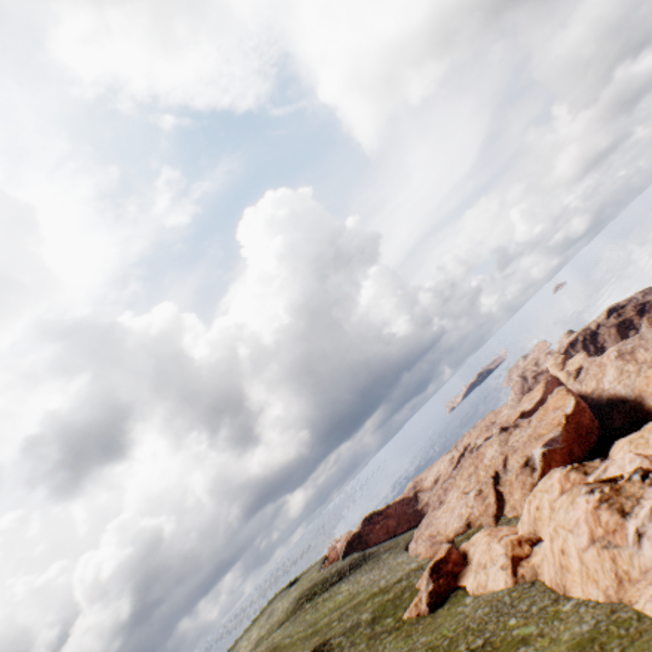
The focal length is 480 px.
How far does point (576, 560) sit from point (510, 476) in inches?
1615

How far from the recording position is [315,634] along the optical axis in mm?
65222

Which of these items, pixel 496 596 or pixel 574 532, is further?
pixel 496 596

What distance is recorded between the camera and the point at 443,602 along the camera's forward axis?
53700 millimetres

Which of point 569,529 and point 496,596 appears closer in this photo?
point 569,529

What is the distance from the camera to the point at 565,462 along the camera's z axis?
70.1 m

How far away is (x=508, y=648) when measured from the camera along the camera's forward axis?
35.4 metres

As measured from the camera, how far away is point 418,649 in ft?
140

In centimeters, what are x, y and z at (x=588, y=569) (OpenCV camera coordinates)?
(1943, 1771, 3624)

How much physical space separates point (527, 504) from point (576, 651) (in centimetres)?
2688

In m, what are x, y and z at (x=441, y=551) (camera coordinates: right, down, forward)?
(15.43, 29.33, 65.06)

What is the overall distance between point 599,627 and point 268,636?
68.2m

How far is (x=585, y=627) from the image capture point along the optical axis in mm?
31956

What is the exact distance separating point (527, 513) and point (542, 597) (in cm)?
1602

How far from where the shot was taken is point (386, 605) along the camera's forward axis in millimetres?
61046

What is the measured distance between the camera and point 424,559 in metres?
72.7

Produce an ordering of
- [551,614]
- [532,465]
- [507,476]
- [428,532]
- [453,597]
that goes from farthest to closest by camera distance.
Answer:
[428,532] > [507,476] > [532,465] > [453,597] > [551,614]

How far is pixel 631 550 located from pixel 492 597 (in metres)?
16.4

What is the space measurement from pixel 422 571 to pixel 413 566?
469 centimetres

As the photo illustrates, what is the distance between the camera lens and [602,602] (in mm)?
34149

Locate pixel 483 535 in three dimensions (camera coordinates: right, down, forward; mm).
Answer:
(19032, 24771, 58978)

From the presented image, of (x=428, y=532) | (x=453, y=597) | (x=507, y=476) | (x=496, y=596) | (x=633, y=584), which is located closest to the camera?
(x=633, y=584)

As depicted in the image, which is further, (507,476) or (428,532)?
(428,532)
